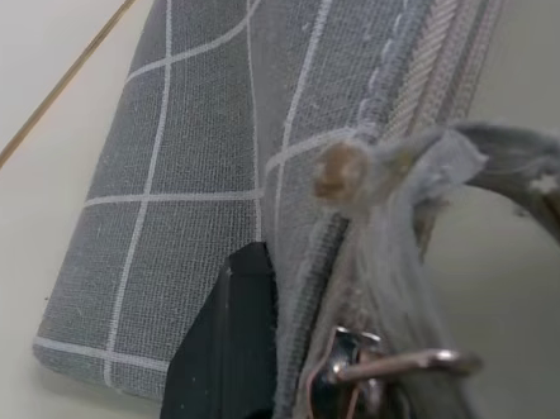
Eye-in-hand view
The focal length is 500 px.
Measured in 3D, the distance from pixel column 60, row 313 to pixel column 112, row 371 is 2 centimeters.
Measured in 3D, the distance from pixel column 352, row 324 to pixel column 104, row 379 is 6 centimeters.
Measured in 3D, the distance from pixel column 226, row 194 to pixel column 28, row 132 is 12 centimeters.
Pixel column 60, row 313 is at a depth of 11 centimeters.
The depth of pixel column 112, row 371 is 10 centimeters.
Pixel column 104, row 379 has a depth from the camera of 10 centimeters.
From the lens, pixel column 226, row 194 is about 11 centimeters away.
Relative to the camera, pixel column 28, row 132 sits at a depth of 19 centimeters.
